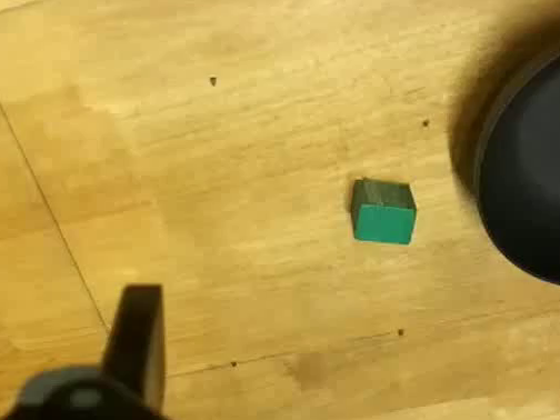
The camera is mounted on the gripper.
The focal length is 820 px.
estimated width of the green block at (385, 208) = 42 mm.
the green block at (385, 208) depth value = 543 mm.
